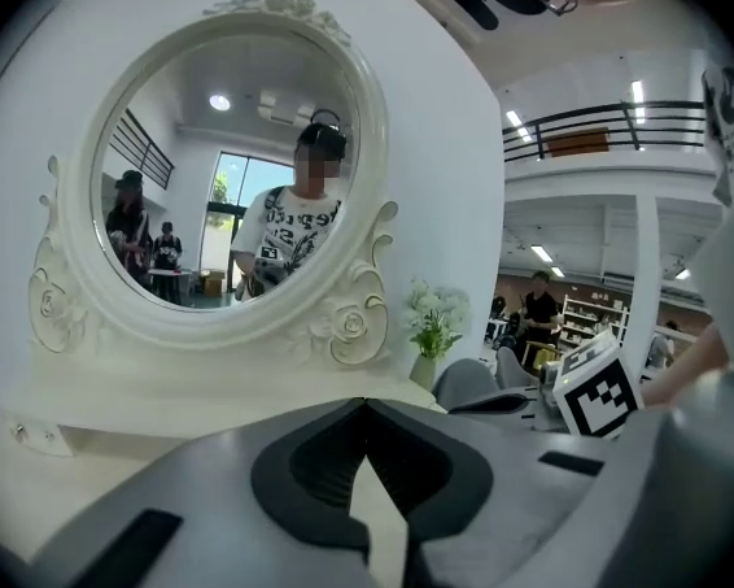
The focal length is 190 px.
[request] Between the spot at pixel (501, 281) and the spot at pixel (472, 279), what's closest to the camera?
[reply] spot at pixel (472, 279)
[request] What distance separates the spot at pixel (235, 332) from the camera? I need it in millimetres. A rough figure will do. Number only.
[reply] 242
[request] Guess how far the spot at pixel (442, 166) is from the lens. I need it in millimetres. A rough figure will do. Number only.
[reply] 453
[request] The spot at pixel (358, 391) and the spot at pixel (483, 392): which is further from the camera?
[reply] spot at pixel (483, 392)
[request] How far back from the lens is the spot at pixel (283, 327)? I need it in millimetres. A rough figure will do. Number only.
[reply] 282
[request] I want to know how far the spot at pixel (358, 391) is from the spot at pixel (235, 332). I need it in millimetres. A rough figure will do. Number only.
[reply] 209
